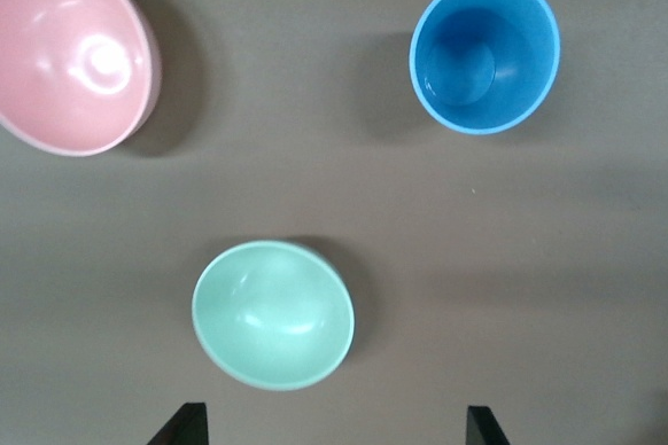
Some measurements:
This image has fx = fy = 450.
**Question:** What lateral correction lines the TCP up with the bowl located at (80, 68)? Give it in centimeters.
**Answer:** Estimate: 21.8 cm left.

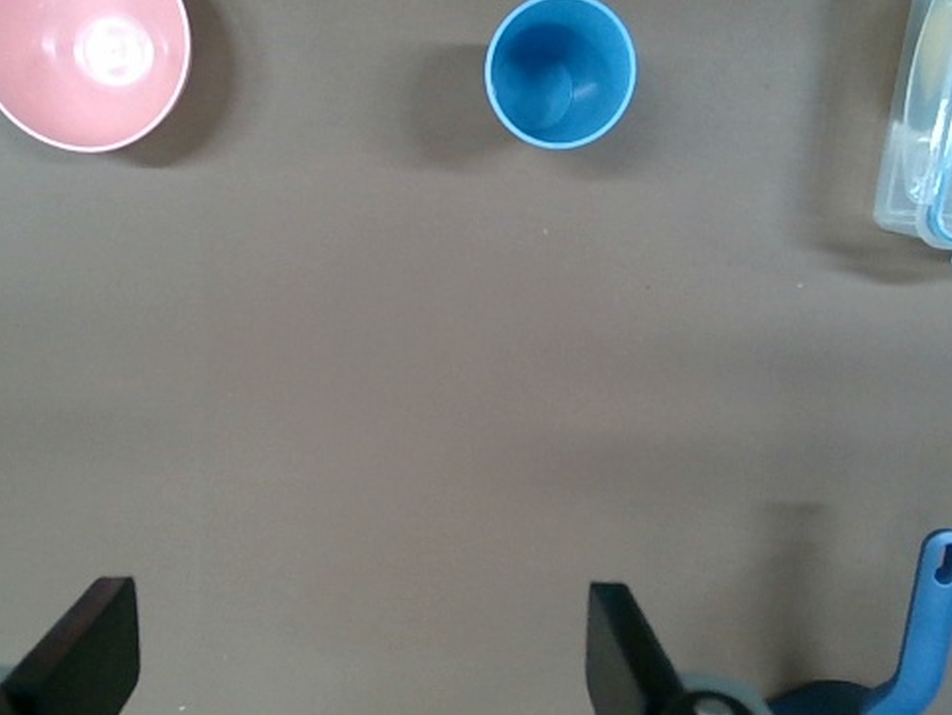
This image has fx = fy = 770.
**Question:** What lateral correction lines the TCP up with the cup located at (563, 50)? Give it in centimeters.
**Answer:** Estimate: 10.6 cm right.

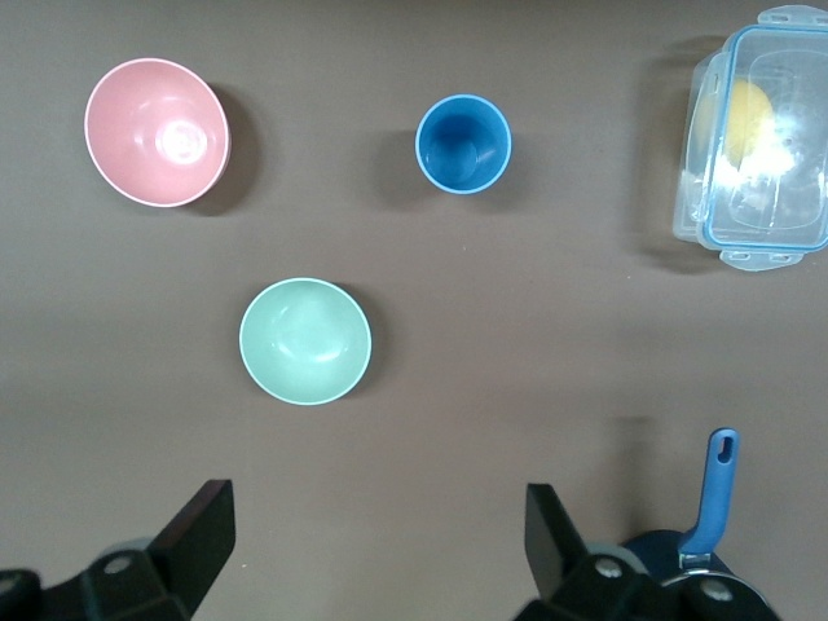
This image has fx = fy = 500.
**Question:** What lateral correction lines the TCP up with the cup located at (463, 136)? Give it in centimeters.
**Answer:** Estimate: 6.2 cm right.

